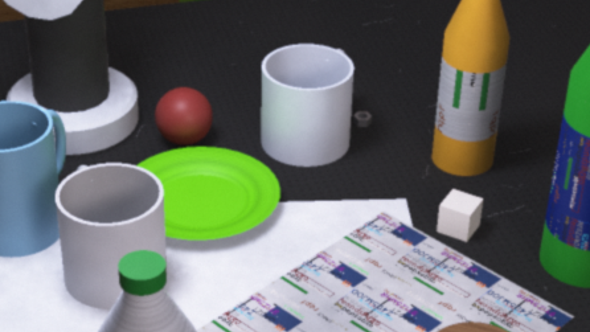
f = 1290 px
**How far do you reckon the plate at (212, 192) is from the spot at pixel (547, 147) in feet? Leave out the unit.**
1.1

**Distance of the mug at (306, 113) from the lens in feet? Leave out the unit.**
4.1

**The plate at (212, 192): more than 9ft from the lens or not? (yes/no)**
No

**Give the depth of the ball at (183, 115) relative to the camera. Use feet. Leave out the unit.**
4.1

**Can you estimate how far the mug at (306, 113) is from the ball at (183, 115) in feet? Leave out the unit.**
0.4

**At what distance from the camera does the spot at pixel (547, 147) appear in feet? Leave out the unit.**
4.3

**Could you check if the spot at pixel (142, 207) is closer to the camera than 2.2ft? (yes/no)**
No

